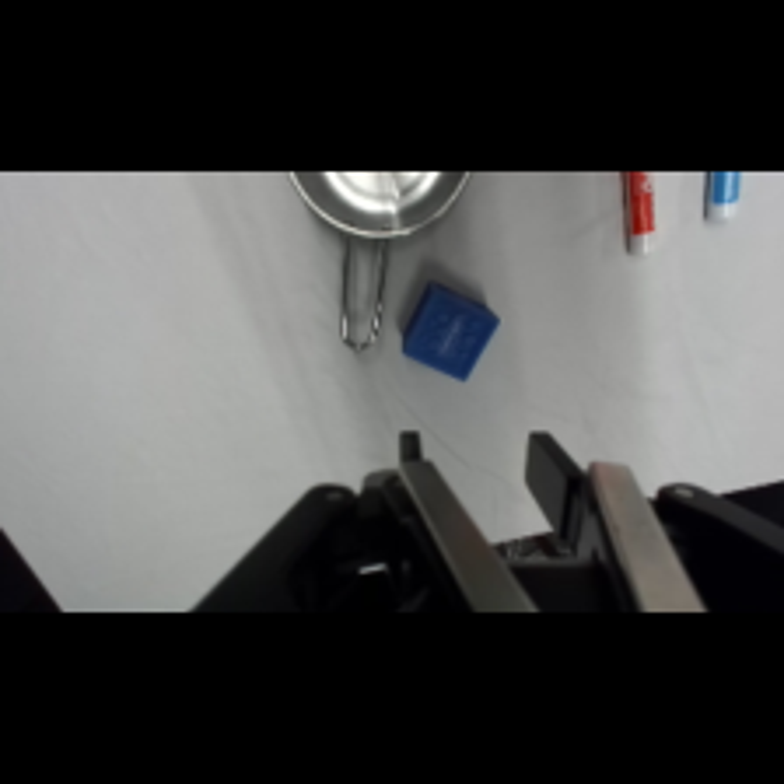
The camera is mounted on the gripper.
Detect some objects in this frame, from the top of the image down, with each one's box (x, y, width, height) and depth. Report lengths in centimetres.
1. metal pan: [290, 172, 179, 182]; 33.5 cm
2. red marker: [623, 172, 31, 84]; 31.9 cm
3. blue box: [402, 284, 98, 98]; 32.5 cm

